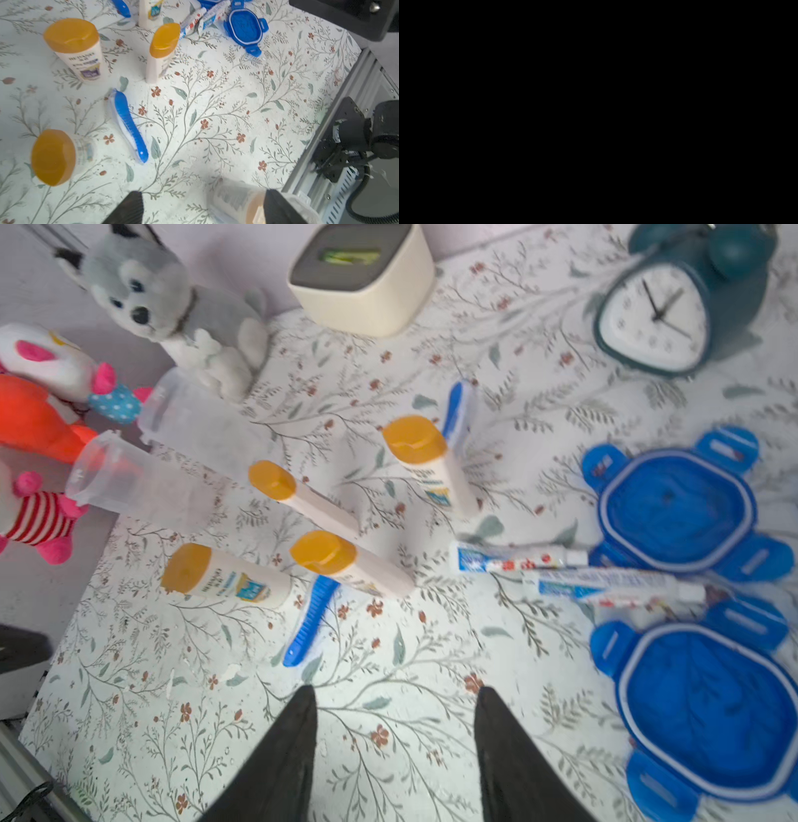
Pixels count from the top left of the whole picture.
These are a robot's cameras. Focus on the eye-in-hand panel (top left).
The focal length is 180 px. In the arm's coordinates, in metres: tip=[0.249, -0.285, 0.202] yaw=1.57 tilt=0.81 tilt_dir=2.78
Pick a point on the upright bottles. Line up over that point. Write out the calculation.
Upright bottles: pixel (75, 47)
Where the gripper would land: (163, 168)
Gap right in the image ≈ -0.100 m
Gap up in the image ≈ 0.112 m
Image right, in the arm's axes = (cos(yaw), sin(yaw)) = (cos(1.57), sin(1.57)) = (0.001, 1.000)
Image up, in the arm's axes = (-sin(yaw), cos(yaw)) = (-1.000, 0.001)
Move = gap right × image right + gap up × image up = -0.100 × (0.001, 1.000) + 0.112 × (-1.000, 0.001) = (-0.112, -0.100) m
New position = tip + move = (0.249, -0.285) + (-0.112, -0.100) = (0.137, -0.385) m
Length of the move = √((-0.112)² + (-0.100)²) = 0.150 m
Already lined up (within 0.02 m)? 0.150 ≥ 0.02, so no
